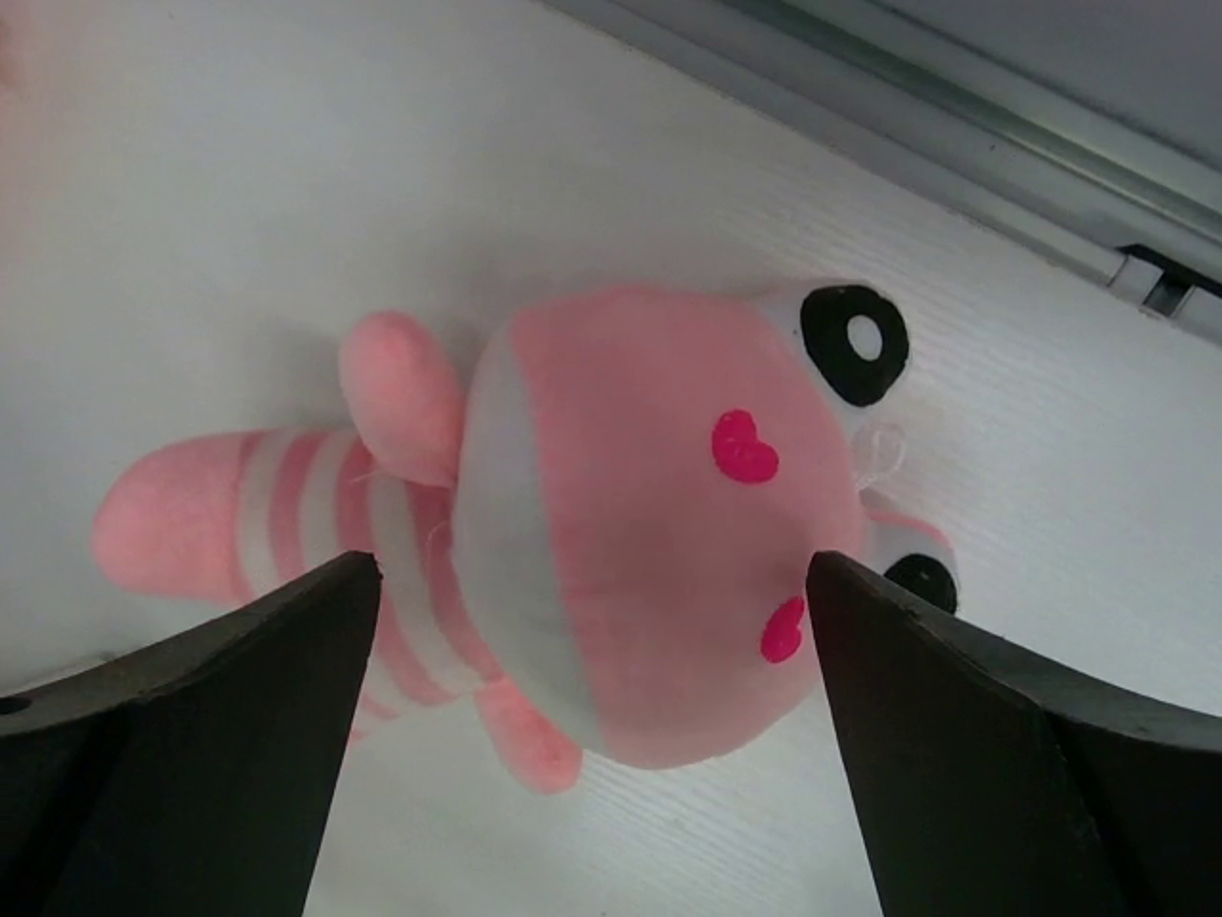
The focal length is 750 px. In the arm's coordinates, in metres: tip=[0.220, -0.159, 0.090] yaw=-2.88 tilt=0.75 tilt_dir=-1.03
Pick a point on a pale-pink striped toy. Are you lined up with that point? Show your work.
Pale-pink striped toy: pixel (596, 524)
Going straight down, the gripper lands at: (592, 566)
Gap right in the image ≈ 0.001 m
Gap up in the image ≈ 0.009 m
Image right, in the arm's axes = (cos(yaw), sin(yaw)) = (cos(-2.88), sin(-2.88)) = (-0.966, -0.259)
Image up, in the arm's axes = (-sin(yaw), cos(yaw)) = (0.259, -0.966)
Move = gap right · image right + gap up · image up = 0.001 · (-0.966, -0.259) + 0.009 · (0.259, -0.966) = (0.001, -0.009) m
New position = tip + move = (0.220, -0.159) + (0.001, -0.009) = (0.221, -0.168) m
Length of the move = √(0.001² + (-0.009)²) = 0.009 m
Lined up (within 0.02 m)? 0.009 < 0.02, so yes
